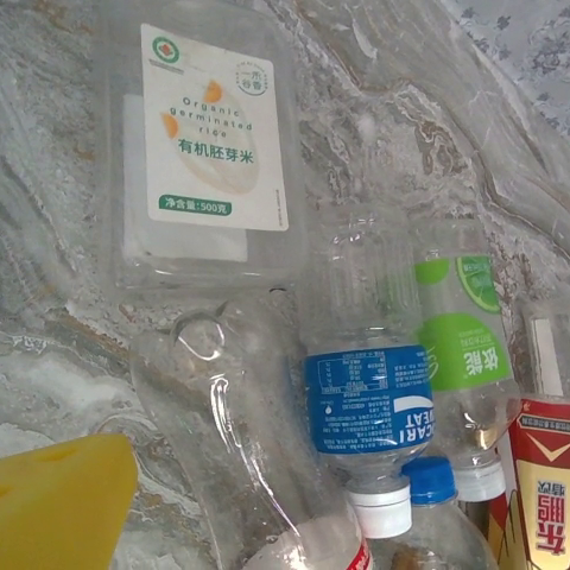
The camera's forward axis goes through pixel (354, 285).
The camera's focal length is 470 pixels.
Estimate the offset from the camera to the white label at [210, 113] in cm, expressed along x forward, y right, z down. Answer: (20.2, -6.3, -7.5)
